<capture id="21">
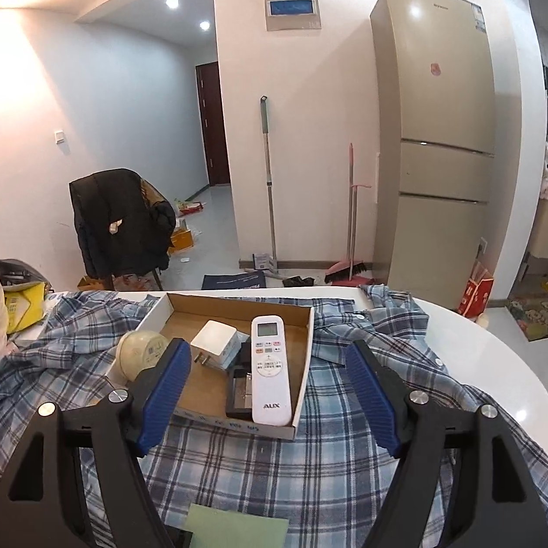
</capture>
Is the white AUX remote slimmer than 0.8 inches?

no

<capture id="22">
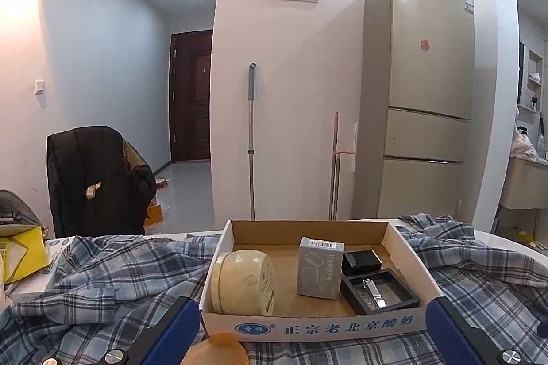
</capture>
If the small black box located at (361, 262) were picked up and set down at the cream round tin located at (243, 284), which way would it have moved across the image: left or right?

left

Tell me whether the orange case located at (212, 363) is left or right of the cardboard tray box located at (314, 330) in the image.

left

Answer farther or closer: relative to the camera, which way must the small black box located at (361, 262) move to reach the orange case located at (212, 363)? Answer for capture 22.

closer

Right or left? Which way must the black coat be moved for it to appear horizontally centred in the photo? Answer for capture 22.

right

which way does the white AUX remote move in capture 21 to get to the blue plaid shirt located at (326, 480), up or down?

down

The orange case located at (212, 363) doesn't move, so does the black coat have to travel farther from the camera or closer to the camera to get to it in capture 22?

closer

